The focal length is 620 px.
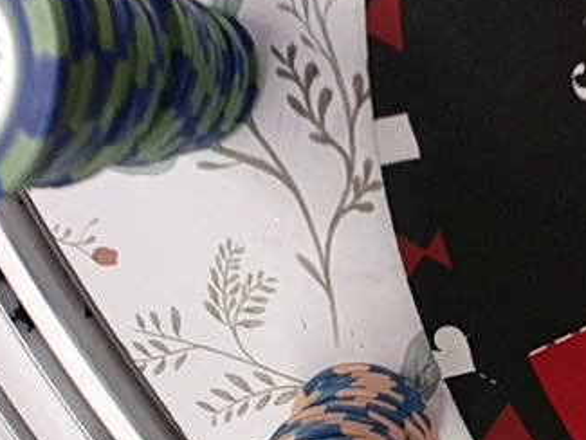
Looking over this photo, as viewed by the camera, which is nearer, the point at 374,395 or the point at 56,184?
the point at 56,184

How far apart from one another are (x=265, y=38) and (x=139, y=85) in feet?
0.237

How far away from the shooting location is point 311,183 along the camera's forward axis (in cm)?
15.9

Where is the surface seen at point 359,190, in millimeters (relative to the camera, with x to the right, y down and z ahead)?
(17, -8, 157)

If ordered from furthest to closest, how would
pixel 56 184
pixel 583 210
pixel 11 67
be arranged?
pixel 583 210, pixel 56 184, pixel 11 67

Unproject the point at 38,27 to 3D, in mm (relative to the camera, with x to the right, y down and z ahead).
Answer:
(-32, -24, 71)

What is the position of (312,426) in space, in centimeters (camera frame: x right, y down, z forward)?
(0.4, 4.5, 12.9)

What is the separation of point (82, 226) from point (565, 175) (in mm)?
135

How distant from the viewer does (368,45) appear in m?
0.150

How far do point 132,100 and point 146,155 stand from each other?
28 mm

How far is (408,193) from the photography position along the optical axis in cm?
15.3

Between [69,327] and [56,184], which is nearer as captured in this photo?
[56,184]

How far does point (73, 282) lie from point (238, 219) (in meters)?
0.060

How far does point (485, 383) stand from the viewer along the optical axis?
0.155m

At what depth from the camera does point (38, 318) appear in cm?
18.3

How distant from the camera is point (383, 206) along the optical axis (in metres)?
0.157

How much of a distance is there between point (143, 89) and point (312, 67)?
0.071 metres

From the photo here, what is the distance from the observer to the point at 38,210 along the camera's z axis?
0.582ft

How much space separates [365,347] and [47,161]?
0.354 ft

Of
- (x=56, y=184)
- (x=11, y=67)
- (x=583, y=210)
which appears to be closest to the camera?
(x=11, y=67)

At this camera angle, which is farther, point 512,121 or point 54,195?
point 54,195

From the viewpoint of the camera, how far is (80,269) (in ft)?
0.583

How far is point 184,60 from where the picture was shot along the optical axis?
10.7 cm
